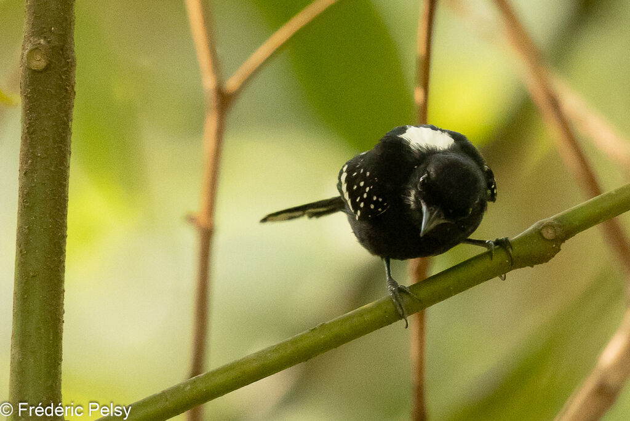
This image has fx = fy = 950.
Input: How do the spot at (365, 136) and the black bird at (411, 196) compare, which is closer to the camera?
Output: the black bird at (411, 196)
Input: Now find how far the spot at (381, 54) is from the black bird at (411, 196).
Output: around 7.1 centimeters
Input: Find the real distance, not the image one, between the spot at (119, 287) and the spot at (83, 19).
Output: around 10.3 centimeters
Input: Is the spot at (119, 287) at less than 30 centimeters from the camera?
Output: nope
